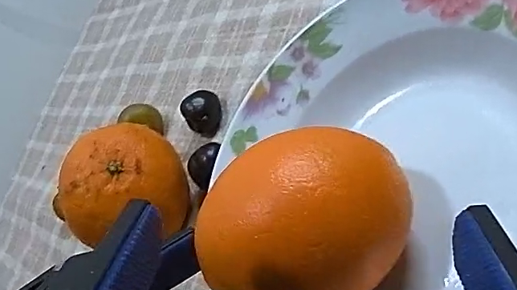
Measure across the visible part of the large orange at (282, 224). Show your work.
Actual span ≈ 7.1 cm
Edge pixels: (194, 224), (411, 224)
Span in pixels = 411 − 194 = 217 px
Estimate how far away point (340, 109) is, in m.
0.225
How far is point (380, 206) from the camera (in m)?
0.148
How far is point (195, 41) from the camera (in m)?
0.355
